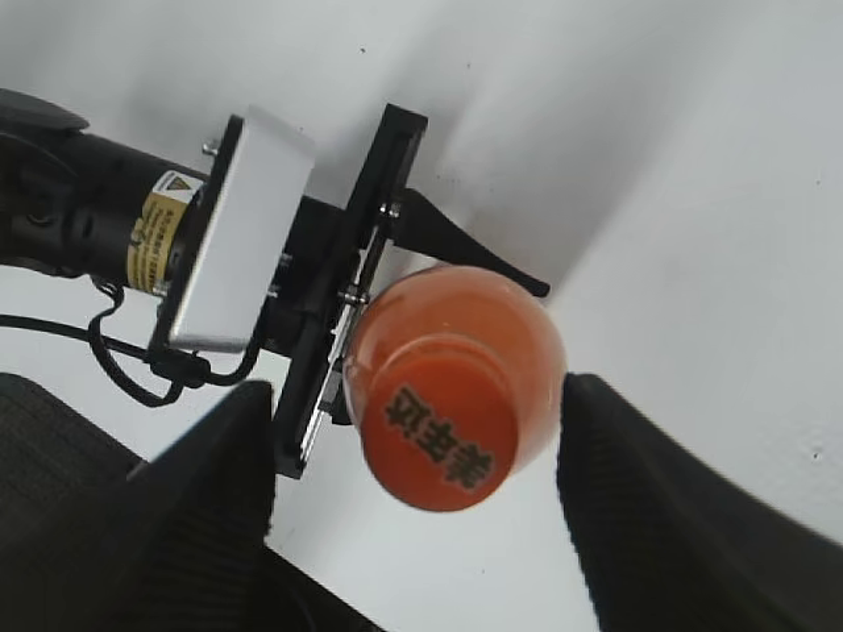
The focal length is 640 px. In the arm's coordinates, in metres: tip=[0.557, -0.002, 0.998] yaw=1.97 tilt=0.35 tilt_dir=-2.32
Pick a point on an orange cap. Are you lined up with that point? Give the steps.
Orange cap: at (440, 421)
Going straight down, the gripper lands at: (418, 426)
Gap right in the image ≈ 0.004 m
Gap up in the image ≈ 0.003 m
Image right, in the arm's axes = (cos(yaw), sin(yaw)) = (cos(1.97), sin(1.97)) = (-0.389, 0.921)
Image up, in the arm's axes = (-sin(yaw), cos(yaw)) = (-0.921, -0.389)
Move = gap right × image right + gap up × image up = 0.004 × (-0.389, 0.921) + 0.003 × (-0.921, -0.389) = (-0.004, 0.003) m
New position = tip + move = (0.557, -0.002) + (-0.004, 0.003) = (0.553, 0.001) m
Length of the move = √((-0.004)² + 0.003²) = 0.005 m
Lined up (within 0.02 m)? 0.005 < 0.02, so yes
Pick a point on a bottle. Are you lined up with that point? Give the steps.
Bottle: at (455, 369)
Going straight down, the gripper lands at: (418, 426)
Gap right in the image ≈ 0.007 m
Gap up in the image ≈ 0.011 m
Image right, in the arm's axes = (cos(yaw), sin(yaw)) = (cos(1.97), sin(1.97)) = (-0.389, 0.921)
Image up, in the arm's axes = (-sin(yaw), cos(yaw)) = (-0.921, -0.389)
Move = gap right × image right + gap up × image up = 0.007 × (-0.389, 0.921) + 0.011 × (-0.921, -0.389) = (-0.013, 0.002) m
New position = tip + move = (0.557, -0.002) + (-0.013, 0.002) = (0.544, 0.000) m
Length of the move = √((-0.013)² + 0.002²) = 0.013 m
Lined up (within 0.02 m)? 0.013 < 0.02, so yes
